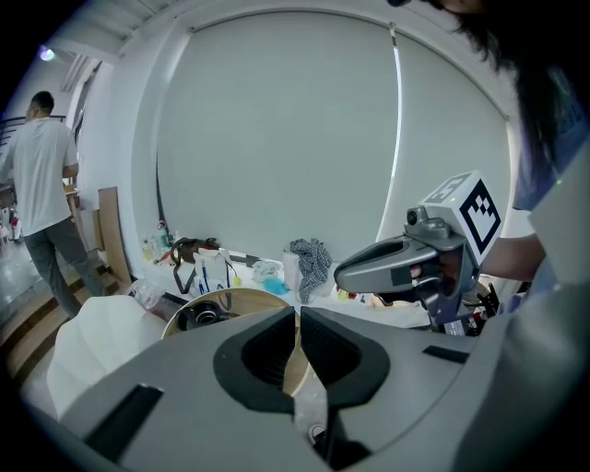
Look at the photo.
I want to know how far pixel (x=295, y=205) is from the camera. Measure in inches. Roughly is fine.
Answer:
Depth: 31 inches.
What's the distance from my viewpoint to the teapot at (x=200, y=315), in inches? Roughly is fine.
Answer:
About 13 inches from the camera.
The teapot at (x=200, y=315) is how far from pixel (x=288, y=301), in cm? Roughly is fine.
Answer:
My estimate is 54 centimetres.
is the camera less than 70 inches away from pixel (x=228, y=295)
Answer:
Yes
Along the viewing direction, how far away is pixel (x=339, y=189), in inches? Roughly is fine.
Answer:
Around 29 inches.
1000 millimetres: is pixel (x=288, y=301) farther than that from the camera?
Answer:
No
